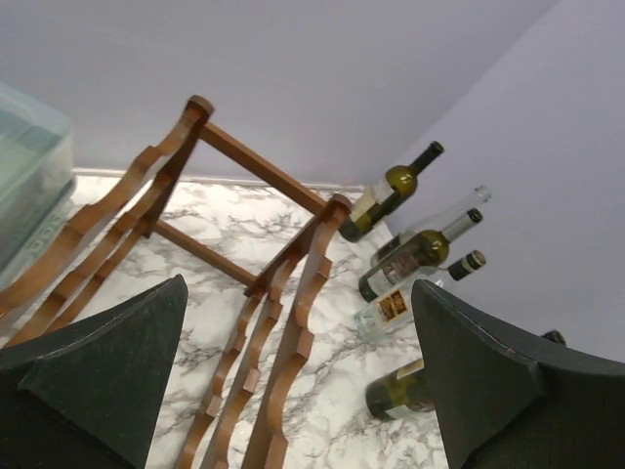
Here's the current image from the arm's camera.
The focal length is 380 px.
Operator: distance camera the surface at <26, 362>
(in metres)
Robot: Roughly 0.070 metres from the viewpoint.
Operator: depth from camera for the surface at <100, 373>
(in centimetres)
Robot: Roughly 8.9 centimetres.
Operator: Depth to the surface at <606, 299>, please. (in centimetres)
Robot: The camera is 70.7 centimetres from the surface at <606, 299>.
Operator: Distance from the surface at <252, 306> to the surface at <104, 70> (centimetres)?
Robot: Around 39.1 centimetres.
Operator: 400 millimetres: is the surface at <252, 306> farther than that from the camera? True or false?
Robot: True
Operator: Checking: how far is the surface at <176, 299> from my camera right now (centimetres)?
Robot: The surface at <176, 299> sits about 13.9 centimetres away.
